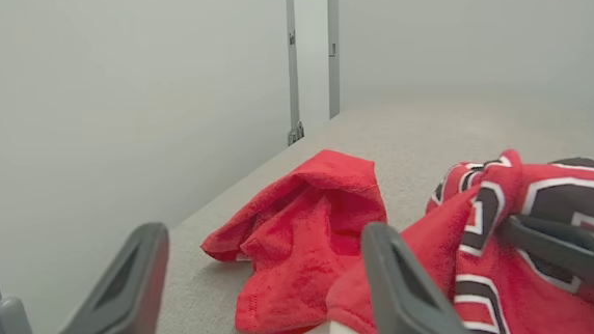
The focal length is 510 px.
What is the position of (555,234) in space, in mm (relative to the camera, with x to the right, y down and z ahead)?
(83, 22, 162)

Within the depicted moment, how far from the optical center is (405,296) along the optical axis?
0.271 feet

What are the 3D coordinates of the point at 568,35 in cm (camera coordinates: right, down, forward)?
(56.2, -27.1, 107.3)

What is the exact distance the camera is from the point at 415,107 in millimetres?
1087

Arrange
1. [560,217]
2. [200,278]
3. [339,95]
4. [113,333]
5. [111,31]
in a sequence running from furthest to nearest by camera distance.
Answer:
[339,95]
[111,31]
[200,278]
[560,217]
[113,333]

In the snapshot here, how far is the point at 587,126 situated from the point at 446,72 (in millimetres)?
345

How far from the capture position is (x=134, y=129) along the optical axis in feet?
2.954

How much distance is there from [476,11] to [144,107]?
0.738m

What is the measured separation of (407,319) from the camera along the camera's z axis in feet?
0.256

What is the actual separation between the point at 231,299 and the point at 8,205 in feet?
1.352

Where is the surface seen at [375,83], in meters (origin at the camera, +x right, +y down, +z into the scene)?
(0.199, -0.209, 1.300)

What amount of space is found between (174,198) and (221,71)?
316 millimetres

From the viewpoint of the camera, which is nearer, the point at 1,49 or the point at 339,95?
the point at 1,49

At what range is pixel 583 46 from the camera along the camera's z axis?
42.08 inches

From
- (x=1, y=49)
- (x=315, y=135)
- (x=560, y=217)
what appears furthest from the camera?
(x=315, y=135)

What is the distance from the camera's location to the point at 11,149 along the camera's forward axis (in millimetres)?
673

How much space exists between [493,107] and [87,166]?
0.790 meters

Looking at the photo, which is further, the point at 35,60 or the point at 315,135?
the point at 315,135

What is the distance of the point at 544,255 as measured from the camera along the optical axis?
0.535 feet

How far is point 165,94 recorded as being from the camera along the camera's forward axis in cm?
97.2

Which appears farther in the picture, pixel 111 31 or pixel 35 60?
pixel 111 31

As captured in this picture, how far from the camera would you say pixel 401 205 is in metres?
0.588
